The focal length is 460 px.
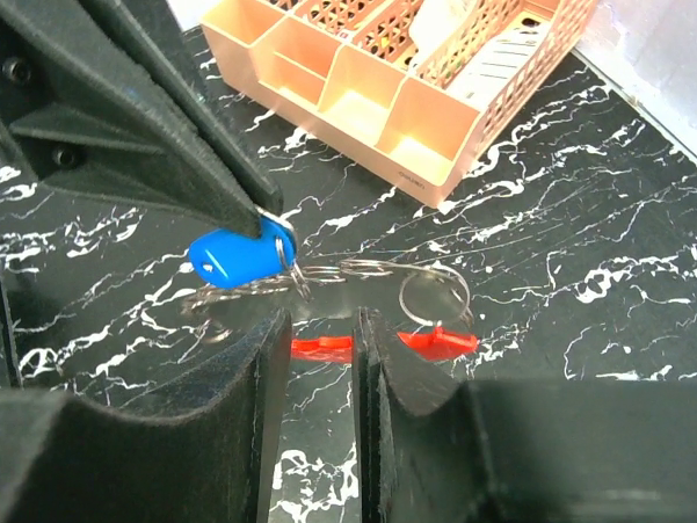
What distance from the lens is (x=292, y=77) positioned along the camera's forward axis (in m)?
0.518

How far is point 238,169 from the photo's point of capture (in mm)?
135

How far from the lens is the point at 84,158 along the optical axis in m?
0.153

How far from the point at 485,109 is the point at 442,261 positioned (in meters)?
0.145

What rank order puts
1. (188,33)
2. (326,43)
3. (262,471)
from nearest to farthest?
(262,471) < (326,43) < (188,33)

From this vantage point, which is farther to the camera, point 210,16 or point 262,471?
point 210,16

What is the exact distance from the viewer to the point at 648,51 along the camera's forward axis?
504 mm

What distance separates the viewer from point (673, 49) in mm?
479

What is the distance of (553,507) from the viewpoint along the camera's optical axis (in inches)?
1.13

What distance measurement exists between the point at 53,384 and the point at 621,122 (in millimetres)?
646

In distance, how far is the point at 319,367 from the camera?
41.1cm

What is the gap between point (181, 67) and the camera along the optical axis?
12.7 centimetres

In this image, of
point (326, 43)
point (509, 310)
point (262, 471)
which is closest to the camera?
point (262, 471)

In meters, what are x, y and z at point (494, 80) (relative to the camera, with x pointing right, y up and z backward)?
(0.157, 0.194, -0.488)

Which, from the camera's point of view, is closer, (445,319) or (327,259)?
(445,319)

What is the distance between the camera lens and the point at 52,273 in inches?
18.70

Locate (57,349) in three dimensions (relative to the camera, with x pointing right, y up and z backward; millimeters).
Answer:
(-283, -86, -436)

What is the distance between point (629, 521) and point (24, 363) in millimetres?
529

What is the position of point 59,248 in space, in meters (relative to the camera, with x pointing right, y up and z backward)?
(-0.313, 0.014, -0.487)

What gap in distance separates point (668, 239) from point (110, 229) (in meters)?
0.573

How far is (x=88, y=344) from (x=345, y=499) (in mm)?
282

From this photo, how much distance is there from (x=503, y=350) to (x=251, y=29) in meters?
0.459

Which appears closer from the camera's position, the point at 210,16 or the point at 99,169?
the point at 99,169
